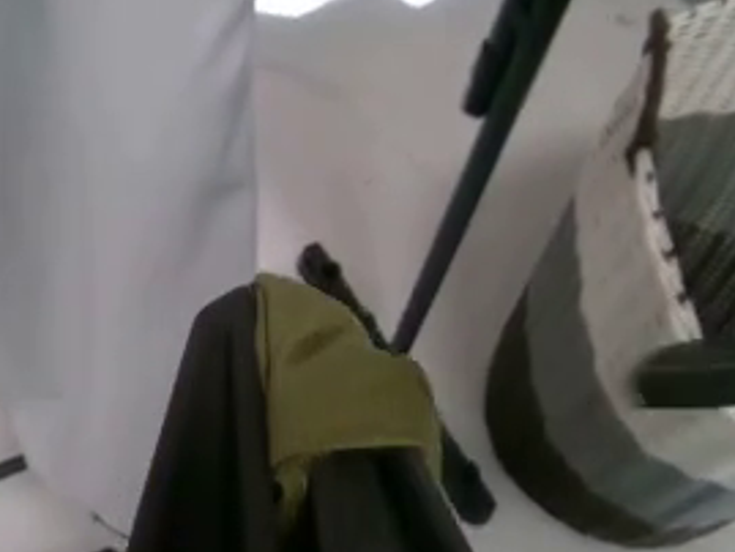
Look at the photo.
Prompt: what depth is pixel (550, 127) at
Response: 1.397m

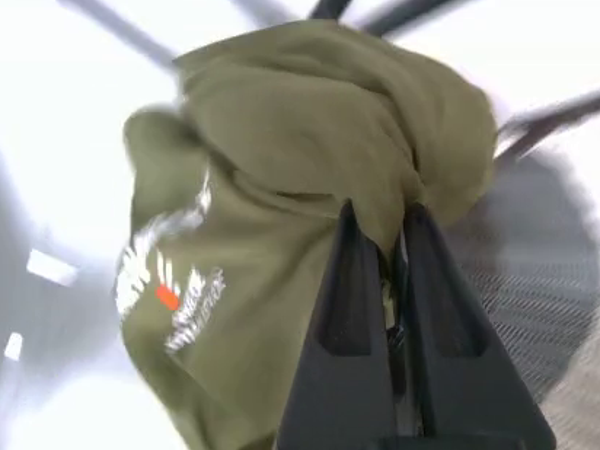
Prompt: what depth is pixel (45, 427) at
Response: 0.634m

